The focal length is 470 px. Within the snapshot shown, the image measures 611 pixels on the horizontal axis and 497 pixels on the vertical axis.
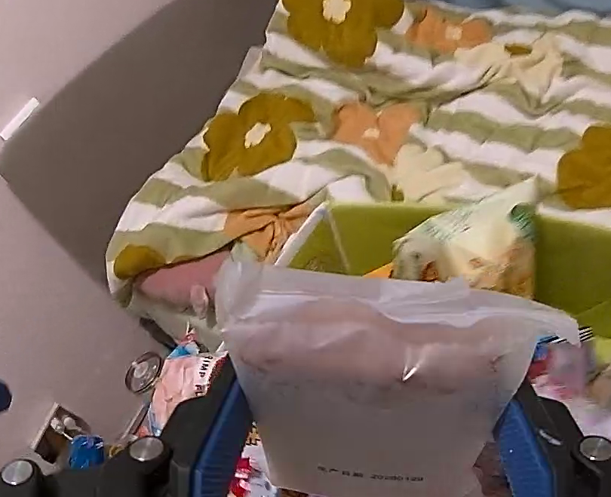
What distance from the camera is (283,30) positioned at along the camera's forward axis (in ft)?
3.582

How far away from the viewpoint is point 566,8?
111.2 centimetres

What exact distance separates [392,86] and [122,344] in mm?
1016

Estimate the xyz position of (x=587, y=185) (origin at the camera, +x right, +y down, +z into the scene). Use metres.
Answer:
(0.423, -0.095, 0.602)

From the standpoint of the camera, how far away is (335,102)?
40.28 inches

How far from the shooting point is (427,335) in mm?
96

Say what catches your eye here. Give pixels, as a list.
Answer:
- clear pouch (366, 391)

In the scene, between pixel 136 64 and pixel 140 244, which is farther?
pixel 136 64

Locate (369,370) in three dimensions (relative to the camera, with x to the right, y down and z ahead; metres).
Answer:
(0.014, 0.027, 0.098)

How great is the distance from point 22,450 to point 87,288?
1.690 ft

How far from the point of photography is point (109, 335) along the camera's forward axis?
1237 millimetres

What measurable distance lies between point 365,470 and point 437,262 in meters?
0.145

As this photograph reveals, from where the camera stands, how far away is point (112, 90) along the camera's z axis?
107.9cm

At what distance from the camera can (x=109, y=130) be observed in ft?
3.582

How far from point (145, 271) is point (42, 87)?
1.867 ft

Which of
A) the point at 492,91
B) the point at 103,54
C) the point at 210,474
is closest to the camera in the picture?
the point at 210,474

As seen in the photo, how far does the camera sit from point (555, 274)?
25.7 centimetres

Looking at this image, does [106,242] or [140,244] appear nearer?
[140,244]
